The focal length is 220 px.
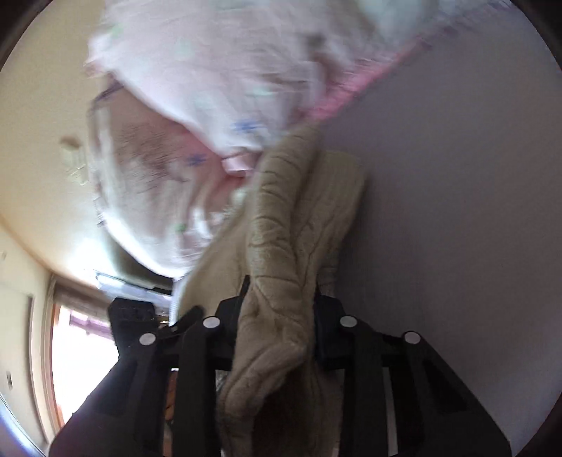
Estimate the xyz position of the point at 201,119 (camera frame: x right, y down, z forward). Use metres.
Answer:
(-0.083, -0.117, 0.195)

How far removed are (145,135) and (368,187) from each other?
0.987 feet

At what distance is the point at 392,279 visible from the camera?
0.316ft

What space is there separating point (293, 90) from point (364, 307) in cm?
17.4

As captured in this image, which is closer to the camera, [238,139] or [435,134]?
[435,134]

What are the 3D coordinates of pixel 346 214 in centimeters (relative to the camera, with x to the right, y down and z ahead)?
(3.7, -0.9, 11.7)

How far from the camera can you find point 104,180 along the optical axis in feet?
0.986

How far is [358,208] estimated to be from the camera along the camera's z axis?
130 millimetres

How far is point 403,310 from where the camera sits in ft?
0.279

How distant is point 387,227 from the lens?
0.108m

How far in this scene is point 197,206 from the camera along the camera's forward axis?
317 mm

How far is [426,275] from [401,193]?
48 mm

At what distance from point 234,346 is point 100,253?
3.508 feet

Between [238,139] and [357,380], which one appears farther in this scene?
[238,139]

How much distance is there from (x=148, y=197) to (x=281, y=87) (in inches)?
11.20

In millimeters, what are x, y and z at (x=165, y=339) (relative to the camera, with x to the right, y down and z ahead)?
(-45, 43, 68)

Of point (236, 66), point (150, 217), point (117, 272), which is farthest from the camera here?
point (117, 272)

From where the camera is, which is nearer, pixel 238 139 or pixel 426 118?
pixel 426 118

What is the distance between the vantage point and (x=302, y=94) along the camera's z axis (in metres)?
0.166

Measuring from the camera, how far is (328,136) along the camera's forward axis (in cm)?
18.4

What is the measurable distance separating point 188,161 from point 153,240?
0.708 ft

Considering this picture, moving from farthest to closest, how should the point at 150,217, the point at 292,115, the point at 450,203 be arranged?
the point at 150,217 → the point at 292,115 → the point at 450,203

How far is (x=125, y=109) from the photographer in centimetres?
22.0
